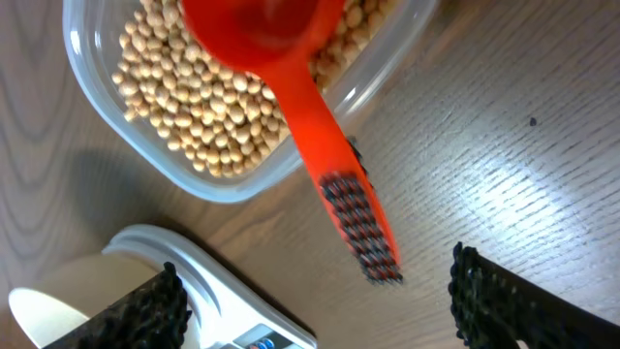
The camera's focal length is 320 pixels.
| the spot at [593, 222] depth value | 166 millimeters |
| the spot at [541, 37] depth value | 138 millimeters |
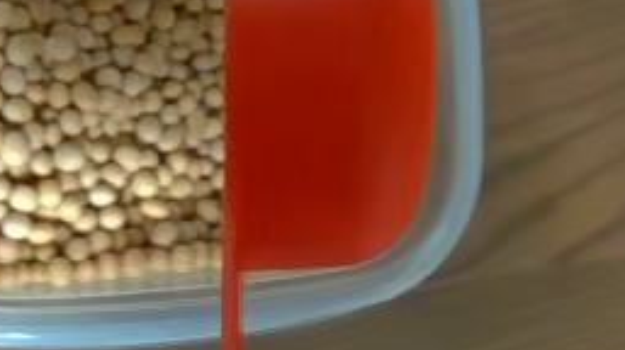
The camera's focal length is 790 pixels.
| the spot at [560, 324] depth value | 328 millimeters |
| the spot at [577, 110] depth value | 331 millimeters |
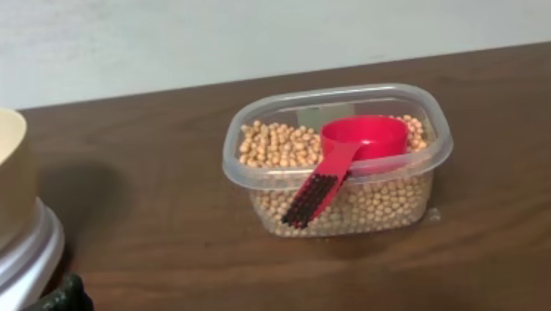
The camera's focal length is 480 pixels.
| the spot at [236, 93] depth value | 596 millimeters |
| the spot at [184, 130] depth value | 533 millimeters |
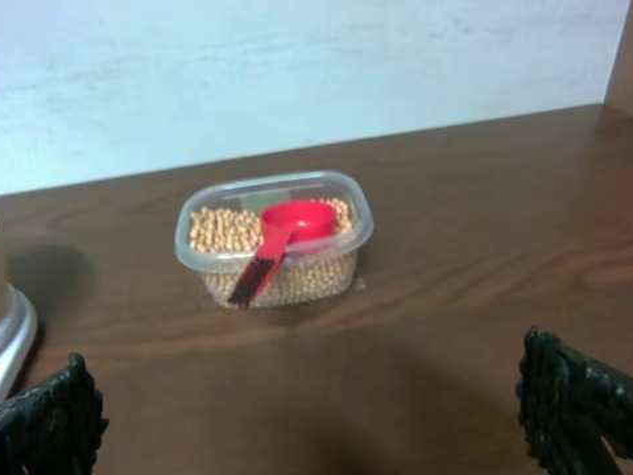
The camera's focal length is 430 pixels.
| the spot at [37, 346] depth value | 349 millimeters |
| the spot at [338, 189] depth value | 391 millimeters |
